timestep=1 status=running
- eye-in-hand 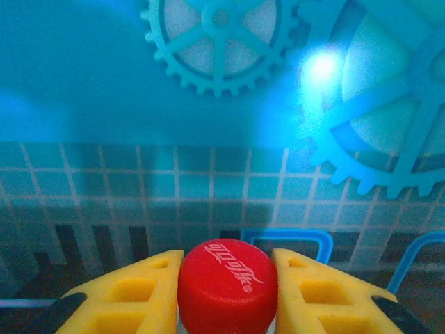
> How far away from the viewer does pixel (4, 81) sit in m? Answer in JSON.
{"answer_m": 0.234}
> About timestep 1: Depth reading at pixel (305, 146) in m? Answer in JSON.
{"answer_m": 0.274}
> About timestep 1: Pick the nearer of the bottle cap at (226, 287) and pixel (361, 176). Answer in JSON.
{"answer": "bottle cap at (226, 287)"}
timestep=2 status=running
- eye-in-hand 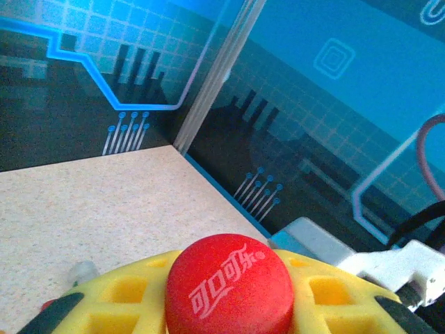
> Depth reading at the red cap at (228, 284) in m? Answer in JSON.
{"answer_m": 0.062}
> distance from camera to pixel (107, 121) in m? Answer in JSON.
{"answer_m": 0.642}
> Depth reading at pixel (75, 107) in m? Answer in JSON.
{"answer_m": 0.554}
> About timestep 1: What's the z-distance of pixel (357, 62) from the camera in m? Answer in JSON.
{"answer_m": 0.235}
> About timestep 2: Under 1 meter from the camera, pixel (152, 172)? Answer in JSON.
{"answer": true}
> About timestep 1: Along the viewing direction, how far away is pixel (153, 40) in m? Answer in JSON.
{"answer_m": 0.222}
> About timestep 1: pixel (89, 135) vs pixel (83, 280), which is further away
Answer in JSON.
{"answer": "pixel (83, 280)"}
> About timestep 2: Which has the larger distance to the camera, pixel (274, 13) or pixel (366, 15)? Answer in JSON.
{"answer": "pixel (274, 13)"}
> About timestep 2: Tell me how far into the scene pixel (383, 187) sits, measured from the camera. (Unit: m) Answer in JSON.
{"answer_m": 0.624}
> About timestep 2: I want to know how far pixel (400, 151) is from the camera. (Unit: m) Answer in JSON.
{"answer_m": 0.592}
